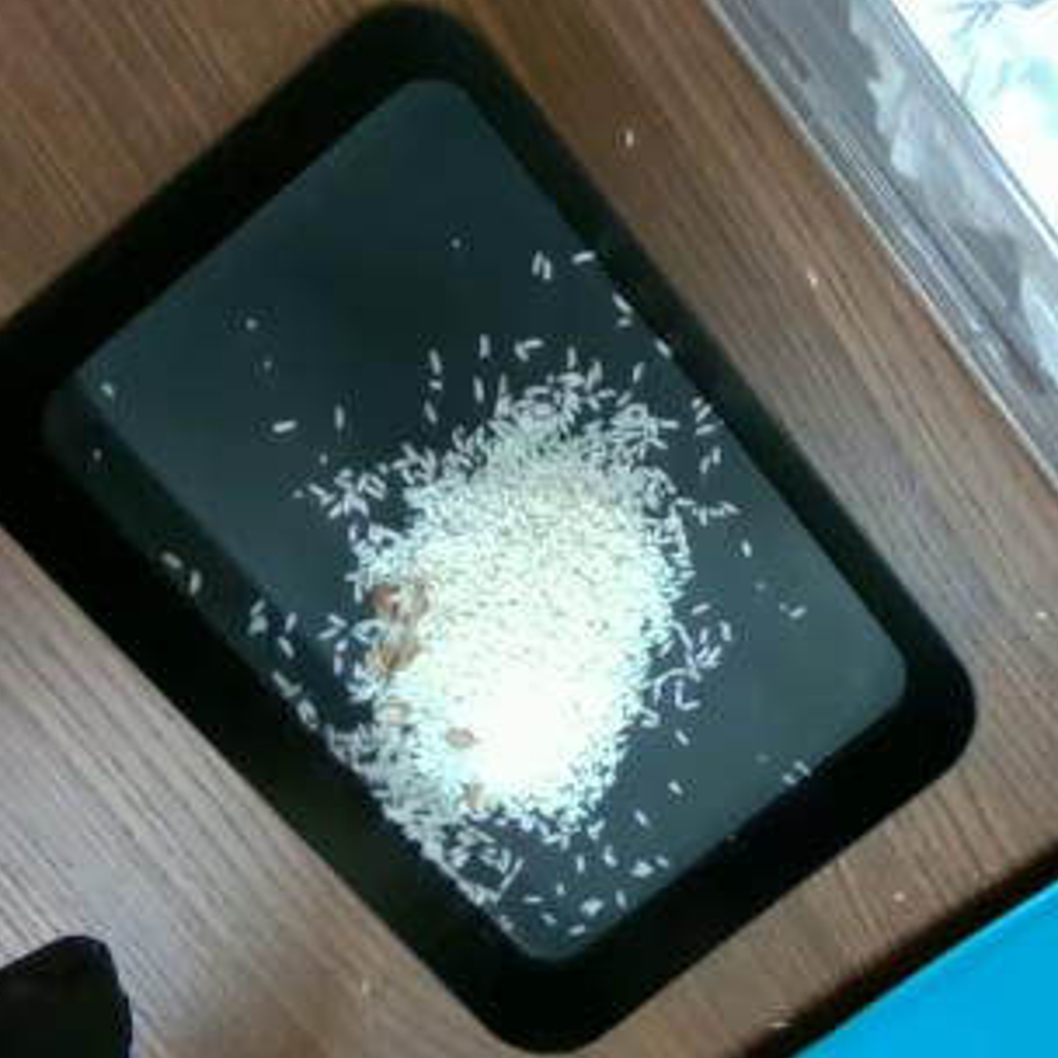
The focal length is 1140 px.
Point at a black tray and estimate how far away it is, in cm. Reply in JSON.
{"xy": [314, 269], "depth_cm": 34.0}
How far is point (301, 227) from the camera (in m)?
0.34
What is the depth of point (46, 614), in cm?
35.6
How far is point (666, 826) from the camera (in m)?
0.39
